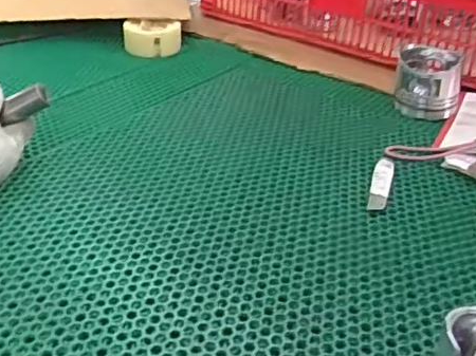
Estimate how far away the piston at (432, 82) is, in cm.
87.4
